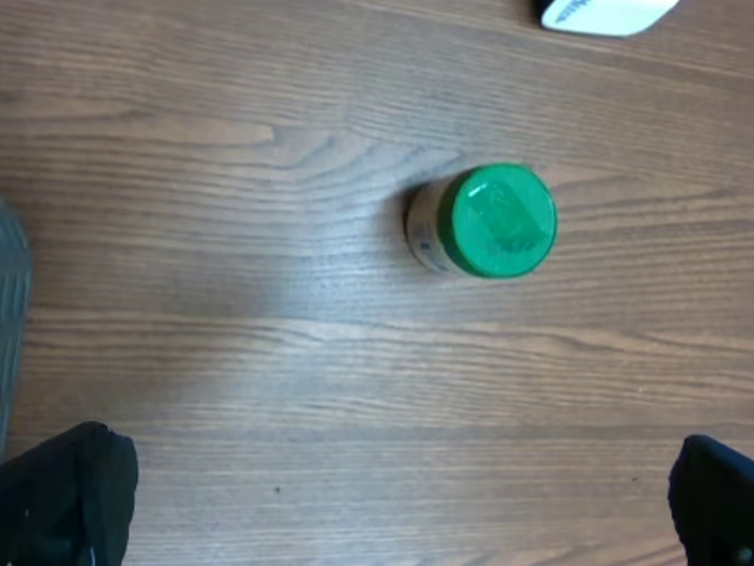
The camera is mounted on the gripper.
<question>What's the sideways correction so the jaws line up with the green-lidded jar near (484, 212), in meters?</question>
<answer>Estimate: 0.049 m to the right.</answer>
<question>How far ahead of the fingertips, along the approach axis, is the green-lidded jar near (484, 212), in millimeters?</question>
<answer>Something like 227 mm.</answer>
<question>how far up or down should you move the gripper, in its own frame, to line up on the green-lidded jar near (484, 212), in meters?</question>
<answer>Shift 0.049 m down.</answer>
